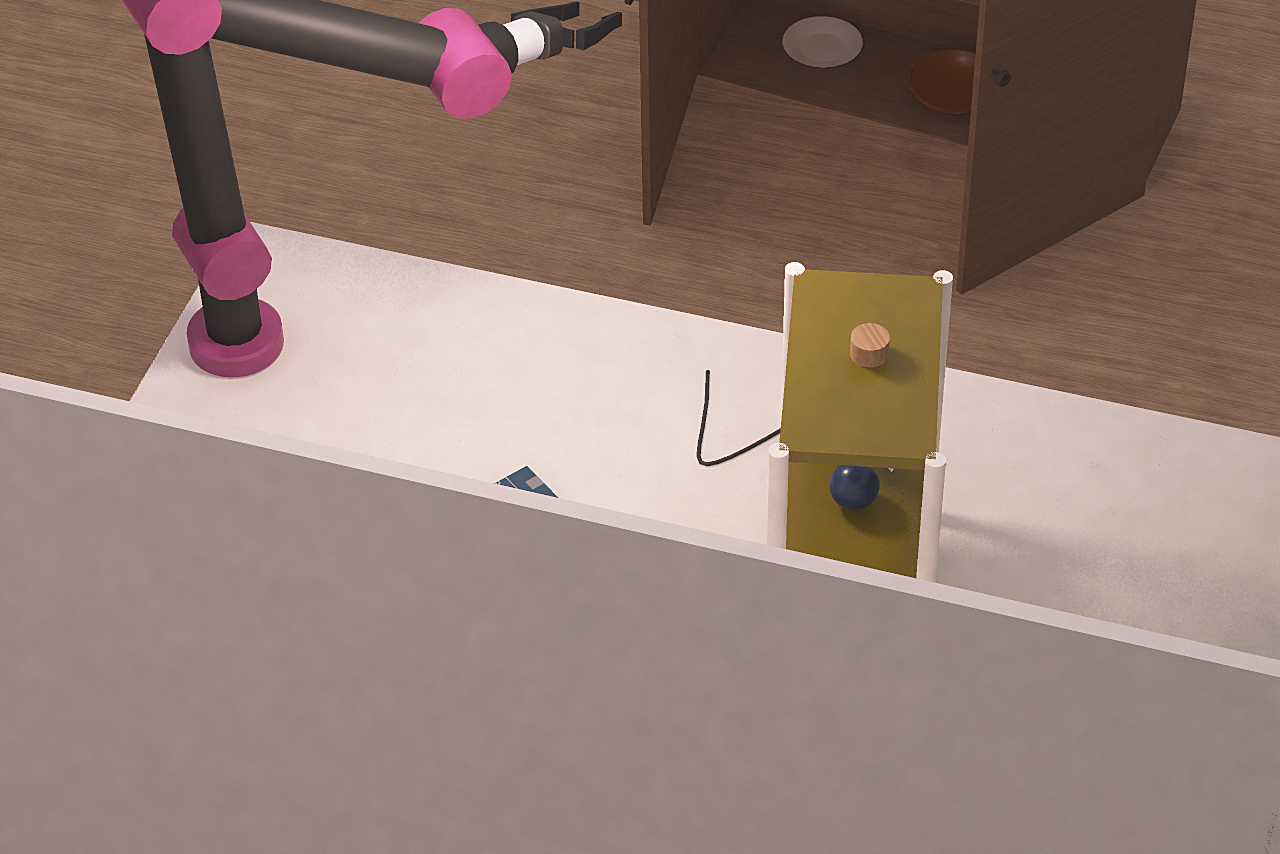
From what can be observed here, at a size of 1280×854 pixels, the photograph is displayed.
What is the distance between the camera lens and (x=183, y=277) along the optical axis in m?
5.292

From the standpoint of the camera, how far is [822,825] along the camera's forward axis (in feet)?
10.583

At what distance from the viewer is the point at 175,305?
5.245 m

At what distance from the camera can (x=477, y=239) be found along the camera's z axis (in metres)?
5.348

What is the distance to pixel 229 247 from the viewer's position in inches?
149.20

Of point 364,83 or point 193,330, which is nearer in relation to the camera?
point 193,330

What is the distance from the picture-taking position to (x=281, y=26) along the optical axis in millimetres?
3580

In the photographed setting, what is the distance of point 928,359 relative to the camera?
3.381 metres

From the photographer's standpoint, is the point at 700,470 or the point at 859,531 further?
the point at 700,470

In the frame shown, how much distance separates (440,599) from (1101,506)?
982mm

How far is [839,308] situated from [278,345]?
33.59 inches

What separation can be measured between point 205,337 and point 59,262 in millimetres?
1462

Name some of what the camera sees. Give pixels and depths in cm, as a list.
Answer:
- ball (854, 486): 344.6 cm

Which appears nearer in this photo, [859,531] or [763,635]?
[763,635]

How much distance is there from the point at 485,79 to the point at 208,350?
54.1 cm

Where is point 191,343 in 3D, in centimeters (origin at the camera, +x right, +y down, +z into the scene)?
(-57.0, -10.6, 393.6)

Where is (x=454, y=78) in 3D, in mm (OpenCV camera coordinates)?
(-219, -411, 3651)

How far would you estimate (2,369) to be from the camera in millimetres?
5144
